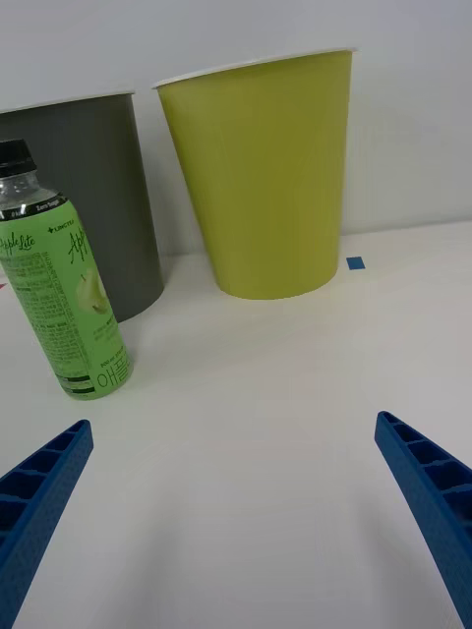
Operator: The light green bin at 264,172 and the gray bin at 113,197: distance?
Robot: 6.1 inches.
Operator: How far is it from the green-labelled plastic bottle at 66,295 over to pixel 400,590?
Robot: 10.6 inches.
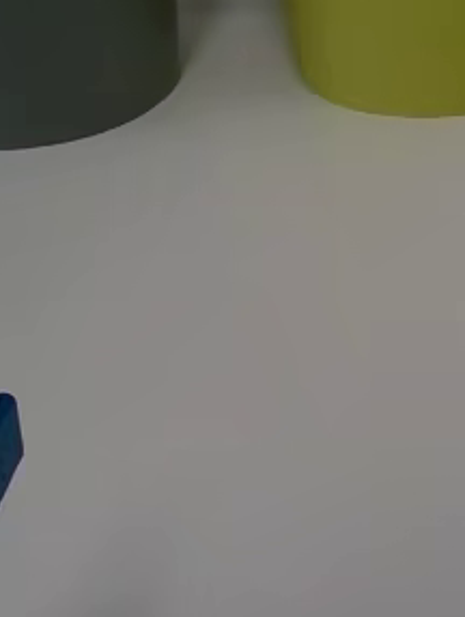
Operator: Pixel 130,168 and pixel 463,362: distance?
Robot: 8.1 inches.
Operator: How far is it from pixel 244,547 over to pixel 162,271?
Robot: 5.3 inches.
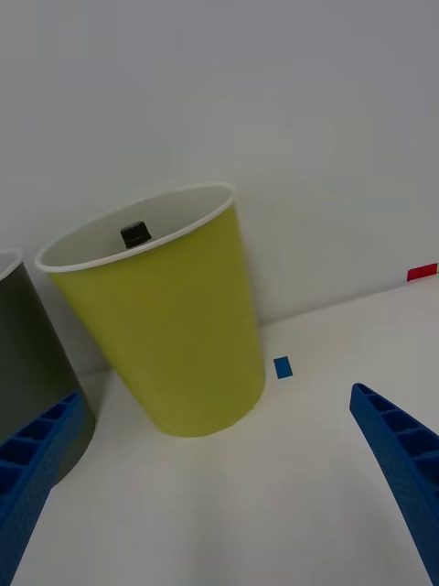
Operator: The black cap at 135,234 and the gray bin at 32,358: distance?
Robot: 6.8 inches.
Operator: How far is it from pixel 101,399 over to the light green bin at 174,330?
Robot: 9.7 inches.
